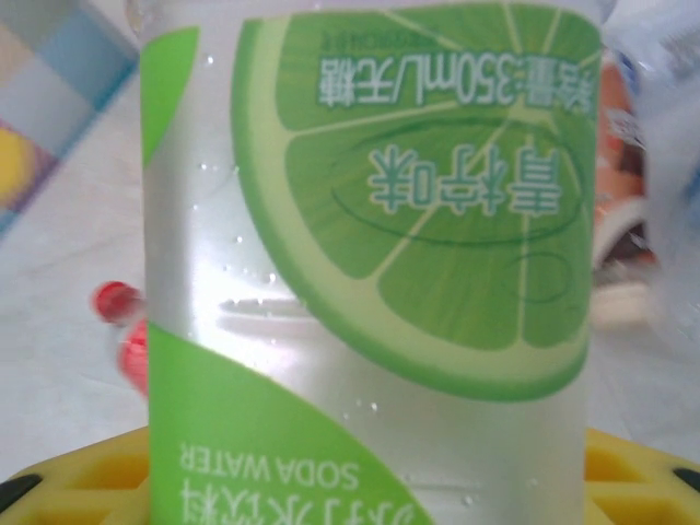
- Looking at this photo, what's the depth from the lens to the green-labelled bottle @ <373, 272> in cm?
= 5.1
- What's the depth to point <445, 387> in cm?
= 5.0
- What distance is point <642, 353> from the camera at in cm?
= 21.8
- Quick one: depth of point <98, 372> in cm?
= 34.5
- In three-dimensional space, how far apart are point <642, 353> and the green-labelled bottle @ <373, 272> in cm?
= 22.8
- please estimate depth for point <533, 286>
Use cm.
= 5.2
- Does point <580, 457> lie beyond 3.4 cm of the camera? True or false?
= true
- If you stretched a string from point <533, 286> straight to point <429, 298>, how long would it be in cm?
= 1.3
